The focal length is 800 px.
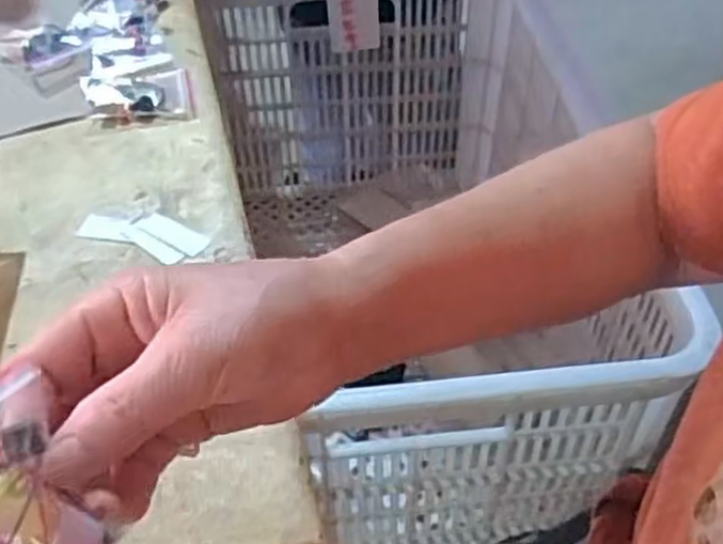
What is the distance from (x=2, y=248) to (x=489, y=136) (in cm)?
74.9

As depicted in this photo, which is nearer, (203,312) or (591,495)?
(203,312)

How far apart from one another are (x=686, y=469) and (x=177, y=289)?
0.737 ft

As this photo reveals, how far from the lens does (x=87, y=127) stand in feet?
1.815

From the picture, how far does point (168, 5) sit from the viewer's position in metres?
0.659

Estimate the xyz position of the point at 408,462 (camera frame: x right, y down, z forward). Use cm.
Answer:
(3.5, 14.1, 59.0)

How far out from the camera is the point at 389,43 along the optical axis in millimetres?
996

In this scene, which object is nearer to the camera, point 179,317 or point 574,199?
point 179,317

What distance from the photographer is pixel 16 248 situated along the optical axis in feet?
1.549

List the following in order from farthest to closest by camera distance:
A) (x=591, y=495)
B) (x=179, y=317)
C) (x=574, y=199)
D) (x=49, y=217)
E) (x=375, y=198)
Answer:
(x=375, y=198), (x=591, y=495), (x=49, y=217), (x=574, y=199), (x=179, y=317)

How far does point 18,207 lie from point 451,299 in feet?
0.997

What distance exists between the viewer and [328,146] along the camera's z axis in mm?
1097

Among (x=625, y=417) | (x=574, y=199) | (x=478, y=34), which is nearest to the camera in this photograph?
(x=574, y=199)

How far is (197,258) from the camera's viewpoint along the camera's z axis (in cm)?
46.8

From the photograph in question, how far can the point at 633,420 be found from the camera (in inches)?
22.35

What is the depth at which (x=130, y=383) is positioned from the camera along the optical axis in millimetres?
253

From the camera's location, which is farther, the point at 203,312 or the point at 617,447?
the point at 617,447

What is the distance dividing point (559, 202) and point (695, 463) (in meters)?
0.127

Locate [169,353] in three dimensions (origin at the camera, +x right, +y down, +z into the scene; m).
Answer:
(-0.062, 0.026, 0.258)

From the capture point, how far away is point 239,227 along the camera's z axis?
481mm

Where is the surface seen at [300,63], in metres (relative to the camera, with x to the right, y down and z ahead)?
(-0.076, -0.261, 1.009)

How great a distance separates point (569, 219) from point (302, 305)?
0.149m

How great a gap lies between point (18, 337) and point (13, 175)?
13.5 centimetres
